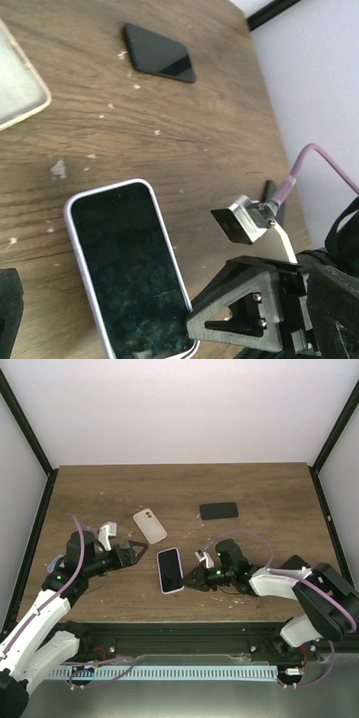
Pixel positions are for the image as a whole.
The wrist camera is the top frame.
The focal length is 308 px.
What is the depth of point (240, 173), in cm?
54.9
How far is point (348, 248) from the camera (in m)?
0.265
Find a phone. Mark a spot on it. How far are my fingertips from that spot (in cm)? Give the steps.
Where the fingertips would meet: at (164, 285), depth ≈ 9.5 cm
Phone: at (129, 266), depth ≈ 23.7 cm
Forward = object depth - fingertip depth = 23.7 - 9.5 = 14.2 cm
Right of the fingertips ≈ -2.6 cm
Down from the fingertips ≈ 3.7 cm
Distance = √(forward² + right² + down²) = √(14.2² + (-2.6)² + 3.7²) = 14.9 cm
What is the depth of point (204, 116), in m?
0.515
